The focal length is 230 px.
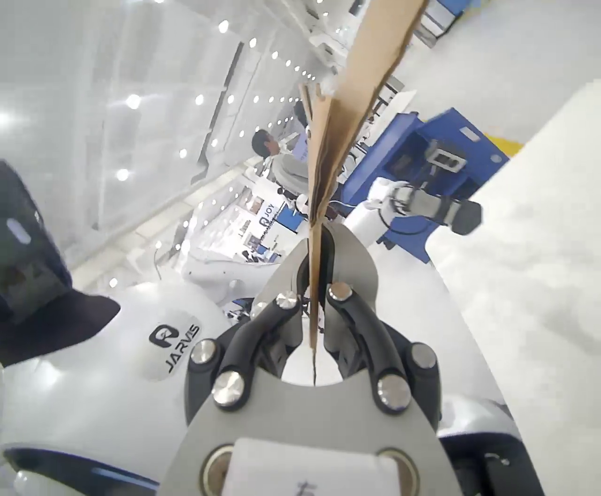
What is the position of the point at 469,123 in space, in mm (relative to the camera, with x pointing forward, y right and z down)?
(953, 661, -472)

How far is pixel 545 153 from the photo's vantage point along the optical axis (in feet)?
1.729

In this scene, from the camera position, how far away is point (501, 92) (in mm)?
2064

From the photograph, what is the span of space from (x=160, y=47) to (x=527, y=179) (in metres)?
4.798

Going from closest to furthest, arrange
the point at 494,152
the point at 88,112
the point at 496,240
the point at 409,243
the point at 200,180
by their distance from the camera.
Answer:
the point at 496,240
the point at 494,152
the point at 409,243
the point at 88,112
the point at 200,180

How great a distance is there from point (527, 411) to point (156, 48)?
196.56 inches

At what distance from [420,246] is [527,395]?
4.130ft

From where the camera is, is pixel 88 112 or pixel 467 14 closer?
pixel 88 112

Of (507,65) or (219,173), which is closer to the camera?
(507,65)

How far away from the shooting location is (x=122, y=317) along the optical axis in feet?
0.932

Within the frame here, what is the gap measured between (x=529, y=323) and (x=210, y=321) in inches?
21.00

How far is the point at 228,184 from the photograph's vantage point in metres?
5.982

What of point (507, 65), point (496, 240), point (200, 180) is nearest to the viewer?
point (496, 240)

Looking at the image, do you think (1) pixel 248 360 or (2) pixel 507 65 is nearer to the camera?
(1) pixel 248 360

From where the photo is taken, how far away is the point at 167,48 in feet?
10.725

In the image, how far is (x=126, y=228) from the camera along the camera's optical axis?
4.308 m

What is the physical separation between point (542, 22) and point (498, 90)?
36.62 inches

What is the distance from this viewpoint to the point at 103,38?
2.445 metres

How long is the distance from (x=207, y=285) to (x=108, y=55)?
13.501ft

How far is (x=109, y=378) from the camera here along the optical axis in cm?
22.7

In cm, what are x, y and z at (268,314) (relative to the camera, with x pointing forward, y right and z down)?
(8.1, -1.6, 2.9)

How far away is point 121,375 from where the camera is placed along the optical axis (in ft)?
0.763

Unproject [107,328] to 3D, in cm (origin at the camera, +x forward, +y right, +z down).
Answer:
(26.8, -27.3, 12.3)
